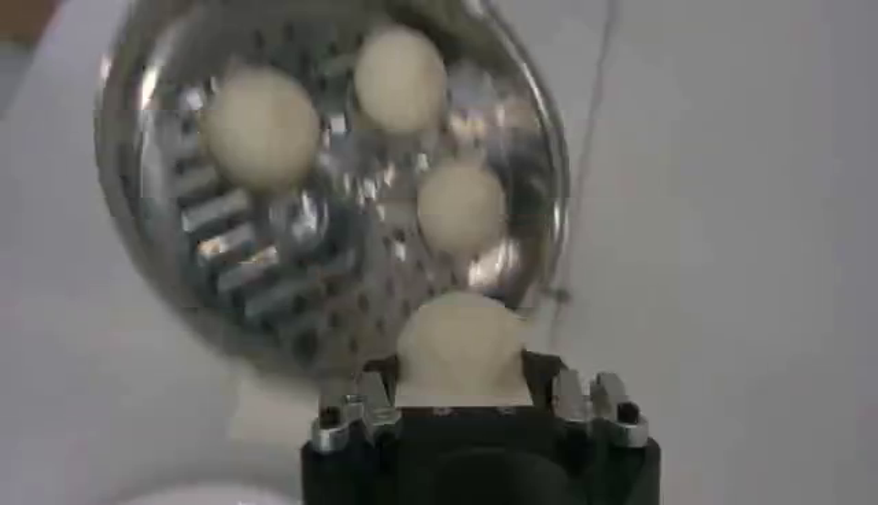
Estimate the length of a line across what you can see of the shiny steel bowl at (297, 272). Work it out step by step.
Real size ≈ 28.4 cm
Opposite edges: (103, 187), (567, 187)
Size in the image = 567 − 103 = 464 px
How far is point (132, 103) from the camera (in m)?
0.252
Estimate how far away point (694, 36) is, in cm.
68.4
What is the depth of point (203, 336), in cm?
26.6
